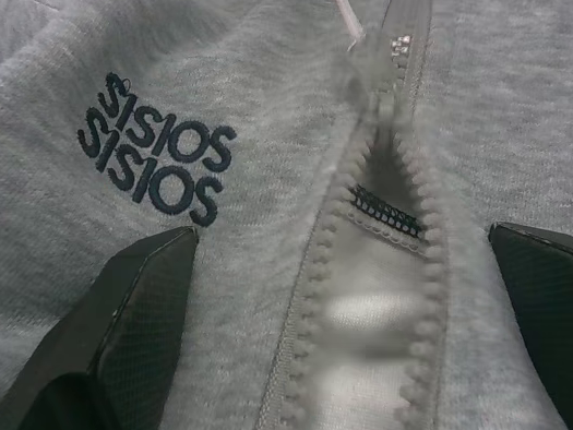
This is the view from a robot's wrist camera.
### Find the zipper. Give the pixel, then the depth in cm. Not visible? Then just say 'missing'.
(385, 110), 10.7 centimetres

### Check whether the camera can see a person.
no

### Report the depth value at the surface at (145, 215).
10.0 centimetres

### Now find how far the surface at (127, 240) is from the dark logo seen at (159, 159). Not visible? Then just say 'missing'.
2.3 centimetres

